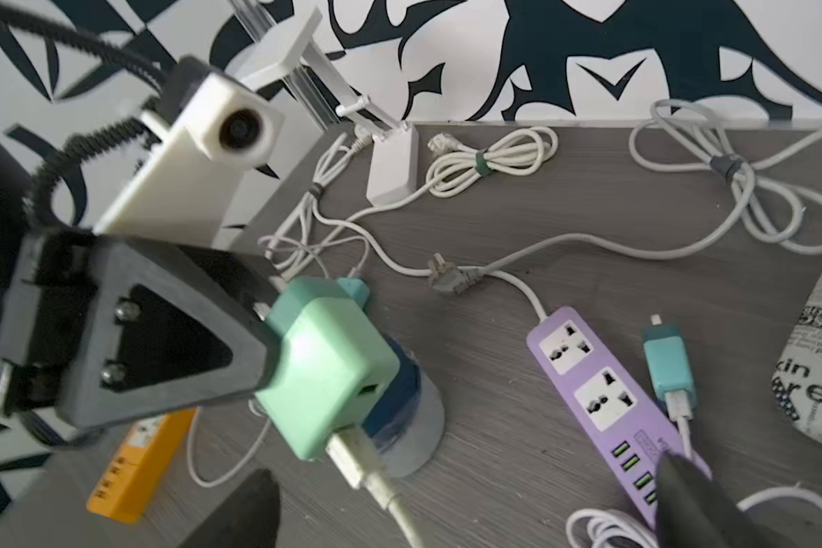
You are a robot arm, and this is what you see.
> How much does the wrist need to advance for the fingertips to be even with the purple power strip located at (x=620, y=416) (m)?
Approx. 0.170 metres.
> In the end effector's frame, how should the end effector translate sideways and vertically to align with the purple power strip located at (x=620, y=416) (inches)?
In gripper coordinates, pointing the fingers straight at the purple power strip located at (x=620, y=416) calls for a shift of 3.9 inches right and 7.0 inches down.
